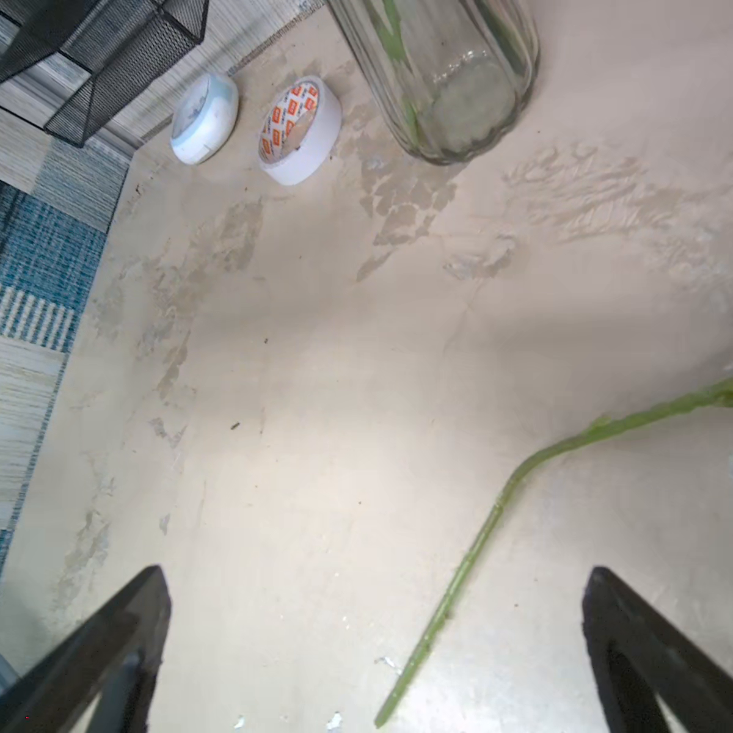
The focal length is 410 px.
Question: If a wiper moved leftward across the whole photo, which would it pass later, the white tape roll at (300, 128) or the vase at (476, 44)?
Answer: the white tape roll

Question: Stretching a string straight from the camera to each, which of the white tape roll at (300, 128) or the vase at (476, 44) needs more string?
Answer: the white tape roll

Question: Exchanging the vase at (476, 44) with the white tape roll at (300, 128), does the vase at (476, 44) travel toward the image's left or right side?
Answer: left

